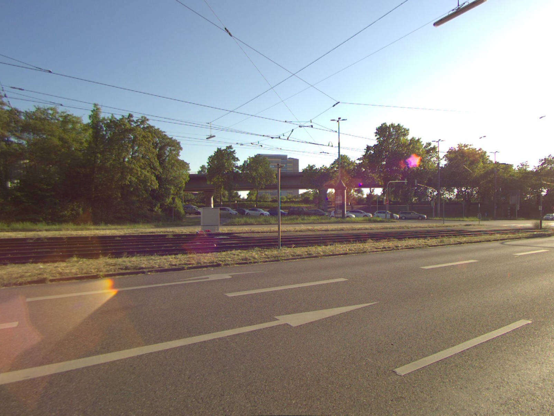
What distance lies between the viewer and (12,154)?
1574 inches

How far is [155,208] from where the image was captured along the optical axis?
42718 mm

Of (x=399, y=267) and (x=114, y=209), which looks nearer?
(x=399, y=267)

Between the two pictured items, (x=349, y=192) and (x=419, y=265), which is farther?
(x=349, y=192)

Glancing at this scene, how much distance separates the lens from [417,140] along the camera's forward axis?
62.4m

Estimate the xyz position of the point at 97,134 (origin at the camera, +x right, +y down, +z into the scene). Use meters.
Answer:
(-18.87, -7.43, 36.73)

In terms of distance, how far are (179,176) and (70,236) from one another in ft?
87.2

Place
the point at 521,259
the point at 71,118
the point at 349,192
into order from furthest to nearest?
the point at 349,192
the point at 71,118
the point at 521,259

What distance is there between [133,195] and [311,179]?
3919 cm

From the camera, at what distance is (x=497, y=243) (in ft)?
51.1

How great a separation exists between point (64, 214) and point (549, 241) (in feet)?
119

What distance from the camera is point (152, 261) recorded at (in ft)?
29.5

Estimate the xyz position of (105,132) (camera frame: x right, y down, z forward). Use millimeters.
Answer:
(-17693, -7466, 35976)

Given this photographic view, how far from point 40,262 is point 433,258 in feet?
35.4

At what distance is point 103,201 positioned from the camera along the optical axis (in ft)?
114

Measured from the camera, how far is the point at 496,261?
32.2 ft

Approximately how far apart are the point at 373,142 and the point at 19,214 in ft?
184

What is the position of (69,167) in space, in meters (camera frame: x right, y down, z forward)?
(-20.29, -3.84, 34.34)

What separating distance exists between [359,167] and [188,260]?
70062 mm

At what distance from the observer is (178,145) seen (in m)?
41.8

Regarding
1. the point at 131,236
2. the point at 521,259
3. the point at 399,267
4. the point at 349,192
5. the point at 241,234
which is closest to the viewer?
the point at 399,267

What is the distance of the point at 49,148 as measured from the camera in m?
36.4

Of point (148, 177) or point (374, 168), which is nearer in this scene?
point (148, 177)
